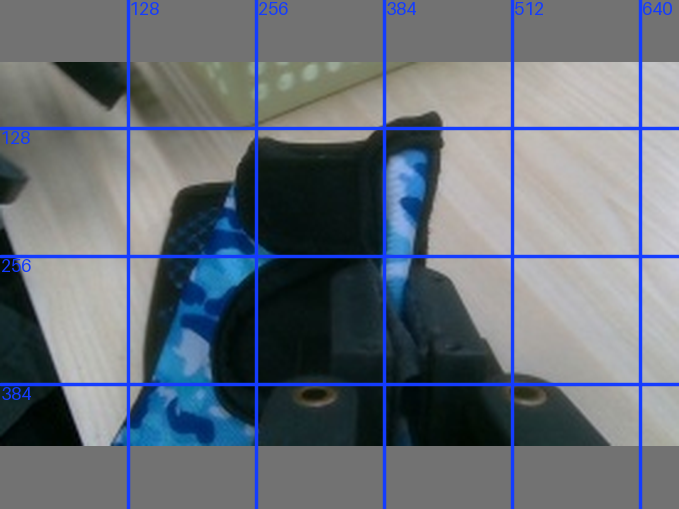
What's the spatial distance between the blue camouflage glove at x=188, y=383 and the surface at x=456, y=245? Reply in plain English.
Around 6.1 inches, point to point.
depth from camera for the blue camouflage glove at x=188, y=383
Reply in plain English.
Somewhere near 5.0 inches.
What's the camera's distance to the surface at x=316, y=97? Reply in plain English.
Roughly 11.8 inches.
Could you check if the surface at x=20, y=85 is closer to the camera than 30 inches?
Yep
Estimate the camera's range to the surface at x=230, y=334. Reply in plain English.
The camera is 4.8 inches from the surface at x=230, y=334.
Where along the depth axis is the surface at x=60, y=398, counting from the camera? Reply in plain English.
Depth: 11.6 inches.
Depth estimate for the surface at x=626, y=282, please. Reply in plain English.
It's roughly 9.4 inches from the lens.
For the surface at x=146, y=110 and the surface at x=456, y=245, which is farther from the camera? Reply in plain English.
It's the surface at x=146, y=110.
